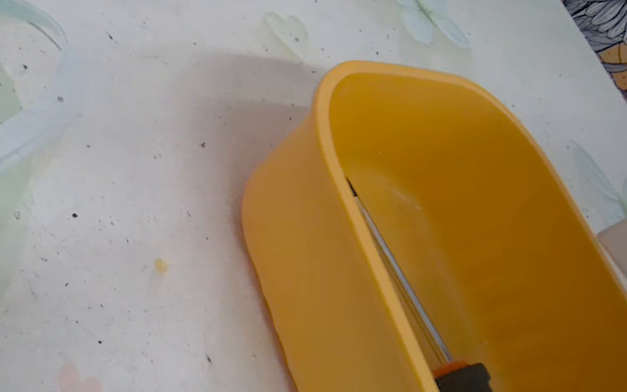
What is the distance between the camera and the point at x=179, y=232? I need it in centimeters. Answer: 22.1 centimeters
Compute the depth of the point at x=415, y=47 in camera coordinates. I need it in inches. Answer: 18.6 inches
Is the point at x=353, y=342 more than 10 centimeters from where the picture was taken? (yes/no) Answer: yes
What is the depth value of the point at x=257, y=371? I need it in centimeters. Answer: 21.7 centimeters
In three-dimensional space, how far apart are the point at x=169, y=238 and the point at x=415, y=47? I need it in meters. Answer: 0.312 meters
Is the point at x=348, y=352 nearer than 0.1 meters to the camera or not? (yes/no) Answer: no
